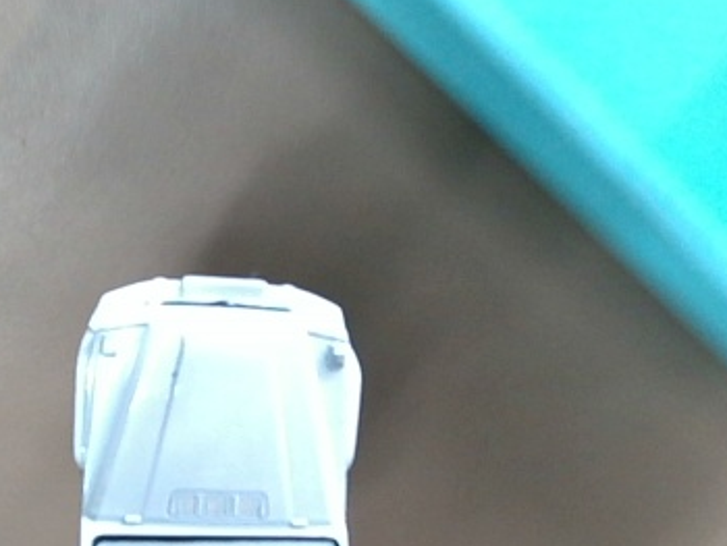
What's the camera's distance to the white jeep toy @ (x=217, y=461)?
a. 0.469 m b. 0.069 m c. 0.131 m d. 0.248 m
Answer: c
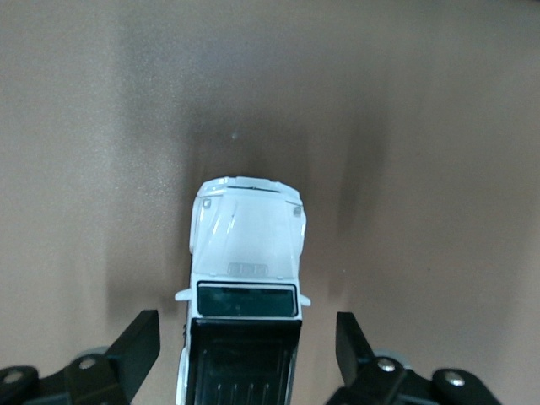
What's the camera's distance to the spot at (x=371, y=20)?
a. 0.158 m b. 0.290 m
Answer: a
